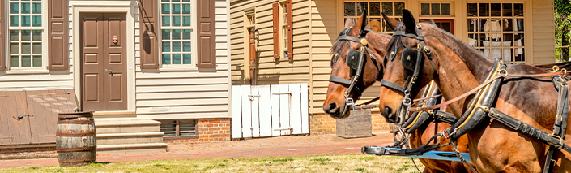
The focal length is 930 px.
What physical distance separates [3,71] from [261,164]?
23.4ft

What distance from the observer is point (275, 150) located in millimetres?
16749

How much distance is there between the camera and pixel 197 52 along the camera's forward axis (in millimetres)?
19239

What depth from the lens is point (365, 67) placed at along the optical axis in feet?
20.5

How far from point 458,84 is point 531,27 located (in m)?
16.1

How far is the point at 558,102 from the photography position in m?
5.99

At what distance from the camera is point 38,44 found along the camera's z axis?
18580 millimetres

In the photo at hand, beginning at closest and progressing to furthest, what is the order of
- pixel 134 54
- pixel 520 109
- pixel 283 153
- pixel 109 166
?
pixel 520 109 → pixel 109 166 → pixel 283 153 → pixel 134 54

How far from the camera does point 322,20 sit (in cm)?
2041

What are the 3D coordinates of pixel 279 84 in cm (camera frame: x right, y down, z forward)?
(-11, -4, 2002)

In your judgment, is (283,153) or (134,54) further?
(134,54)

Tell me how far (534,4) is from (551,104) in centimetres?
1631

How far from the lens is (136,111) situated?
18.9 metres

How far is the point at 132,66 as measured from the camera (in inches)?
747

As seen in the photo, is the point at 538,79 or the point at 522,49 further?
the point at 522,49

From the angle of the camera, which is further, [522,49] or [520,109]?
[522,49]

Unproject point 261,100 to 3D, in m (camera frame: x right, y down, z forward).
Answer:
(-0.50, 0.29, 19.76)

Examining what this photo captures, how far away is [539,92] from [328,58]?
47.9ft

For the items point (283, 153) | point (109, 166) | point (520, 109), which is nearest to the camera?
point (520, 109)

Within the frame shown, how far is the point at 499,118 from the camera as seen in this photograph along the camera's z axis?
5.81 meters

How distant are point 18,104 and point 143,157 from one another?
305cm

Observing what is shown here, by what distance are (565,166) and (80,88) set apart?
46.1ft

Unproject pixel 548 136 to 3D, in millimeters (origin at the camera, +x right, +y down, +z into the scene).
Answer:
(1677, 321, 5812)
